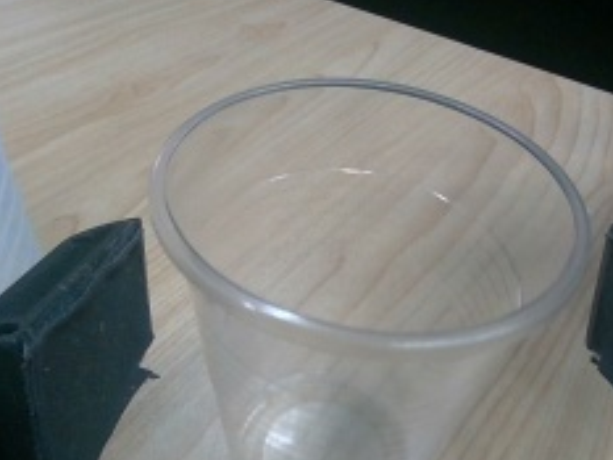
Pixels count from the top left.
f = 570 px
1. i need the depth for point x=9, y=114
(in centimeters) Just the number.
27.8
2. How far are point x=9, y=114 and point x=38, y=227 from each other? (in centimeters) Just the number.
9.1
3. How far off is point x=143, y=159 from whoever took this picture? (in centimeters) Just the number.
25.7
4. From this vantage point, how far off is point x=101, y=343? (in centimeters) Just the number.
8.0
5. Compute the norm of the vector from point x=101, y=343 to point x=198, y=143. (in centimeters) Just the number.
3.4
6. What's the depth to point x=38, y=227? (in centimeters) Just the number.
21.9
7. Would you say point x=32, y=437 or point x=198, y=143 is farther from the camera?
point x=198, y=143
